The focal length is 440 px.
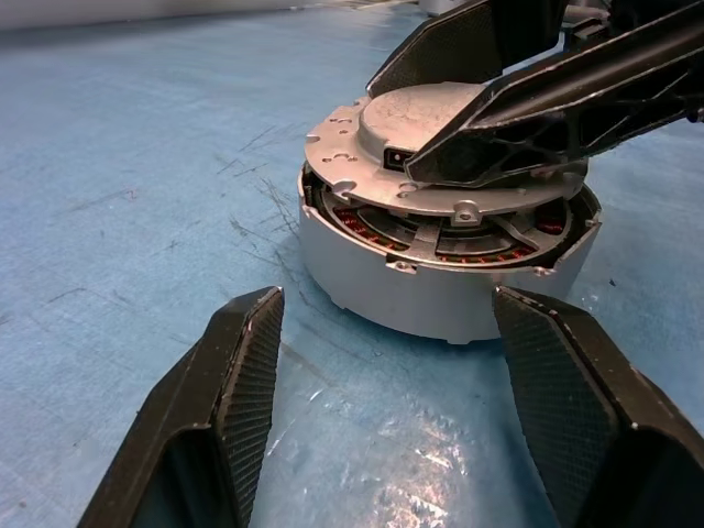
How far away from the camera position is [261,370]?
93mm

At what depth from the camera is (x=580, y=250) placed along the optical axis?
11.9cm

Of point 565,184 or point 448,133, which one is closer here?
point 448,133

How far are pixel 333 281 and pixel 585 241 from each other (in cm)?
7.2

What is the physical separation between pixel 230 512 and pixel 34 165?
21.4 centimetres

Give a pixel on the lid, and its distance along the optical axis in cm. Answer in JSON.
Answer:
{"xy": [416, 112], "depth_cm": 13.4}

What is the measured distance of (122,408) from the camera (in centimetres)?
10.4

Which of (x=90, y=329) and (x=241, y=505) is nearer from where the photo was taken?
(x=241, y=505)

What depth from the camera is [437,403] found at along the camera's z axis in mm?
110

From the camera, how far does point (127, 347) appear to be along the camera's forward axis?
120mm

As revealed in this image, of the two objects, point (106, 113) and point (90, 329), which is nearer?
point (90, 329)

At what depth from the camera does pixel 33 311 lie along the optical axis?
5.09 inches

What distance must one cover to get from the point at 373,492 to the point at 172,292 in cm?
8.9

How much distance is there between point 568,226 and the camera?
0.123m

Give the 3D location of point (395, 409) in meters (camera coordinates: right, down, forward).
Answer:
(0.010, 0.036, 0.108)

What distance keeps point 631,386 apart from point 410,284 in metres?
0.058

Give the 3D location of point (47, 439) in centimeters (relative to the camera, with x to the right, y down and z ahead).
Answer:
(-6.9, 3.9, 9.7)

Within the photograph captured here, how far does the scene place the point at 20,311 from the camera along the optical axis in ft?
0.423
